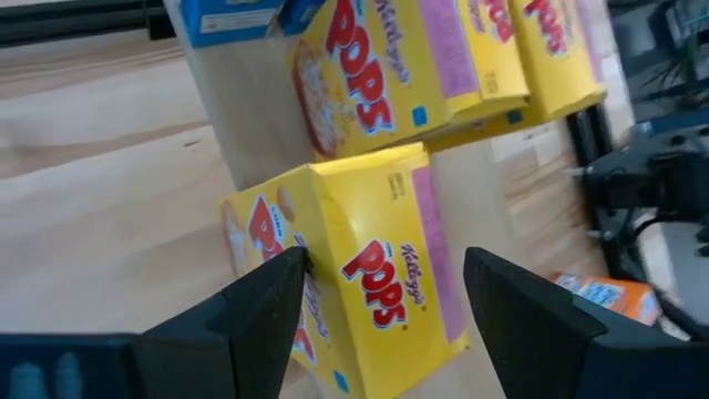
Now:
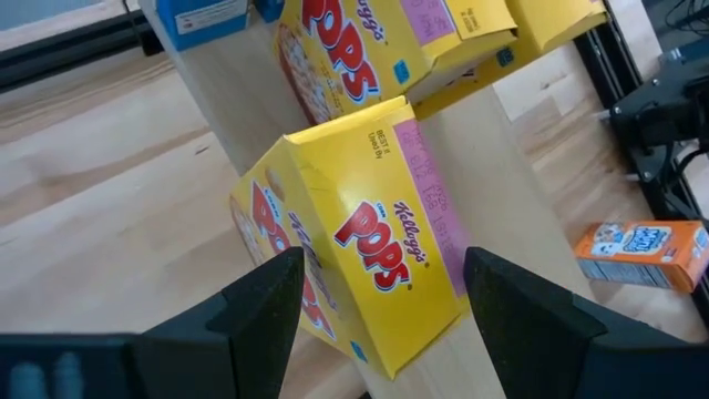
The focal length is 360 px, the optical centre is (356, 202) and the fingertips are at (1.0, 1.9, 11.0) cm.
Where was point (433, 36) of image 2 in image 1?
[458, 91]
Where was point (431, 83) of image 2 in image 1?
[443, 130]
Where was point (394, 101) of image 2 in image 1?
[414, 147]
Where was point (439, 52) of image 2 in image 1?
[460, 107]
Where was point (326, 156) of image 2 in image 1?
[346, 190]
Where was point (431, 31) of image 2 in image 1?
[457, 86]
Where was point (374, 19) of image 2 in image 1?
[402, 62]
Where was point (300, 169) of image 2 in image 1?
[320, 198]
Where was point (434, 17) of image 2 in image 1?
[462, 74]
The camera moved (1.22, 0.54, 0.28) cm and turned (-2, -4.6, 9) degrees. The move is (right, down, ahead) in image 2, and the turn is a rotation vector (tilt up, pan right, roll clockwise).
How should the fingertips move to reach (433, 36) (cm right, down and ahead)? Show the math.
In image 1: (458, 91)
Lens distortion: small
With the camera's turn undone = (458, 91) rotated by (2, 4.6, -9) degrees = (471, 57)
Shift in x = 471 − 433 = 38 px
Pixels from centre = 471 − 356 = 115 px
Depth = (focal length × move right − pixels from centre × move ahead) ÷ shift = (360 × 1.22 − 115 × 0.28) ÷ 38 = (439.2 − 32.2) ÷ 38 = 407 ÷ 38 = 10.7 cm
Right of the camera = (x − centre x) × depth ÷ focal length = (433 − 356) × 10.7 ÷ 360 = 2.3 cm
Down from the camera = (y − centre y) × depth ÷ focal length = (36 − 202) × 10.7 ÷ 360 = -4.9 cm
Offset = (right, down, depth) − fingertips = (2.3, -4.9, 10.7) − (1.0, 1.9, 11.0) = (1.3, -6.8, -0.3) cm
Between the fingers? no
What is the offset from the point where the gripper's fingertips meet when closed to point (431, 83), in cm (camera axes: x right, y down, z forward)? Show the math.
In image 1: (443, 130)
Lens distortion: small
With the camera's turn undone = (443, 130) rotated by (2, 4.6, -9) degrees = (461, 100)
Shift in x = 461 − 431 = 30 px
Pixels from centre = 461 − 356 = 105 px
Depth = (focal length × move right − pixels from centre × move ahead) ÷ shift = (360 × 1.22 − 105 × 0.28) ÷ 30 = (439.2 − 29.4) ÷ 30 = 409.8 ÷ 30 = 13.7 cm
Right of the camera = (x − centre x) × depth ÷ focal length = (431 − 356) × 13.7 ÷ 360 = 2.9 cm
Down from the camera = (y − centre y) × depth ÷ focal length = (83 − 202) × 13.7 ÷ 360 = -4.5 cm
Offset = (right, down, depth) − fingertips = (2.9, -4.5, 13.7) − (1.0, 1.9, 11.0) = (1.9, -6.4, 2.7) cm
Between the fingers? no
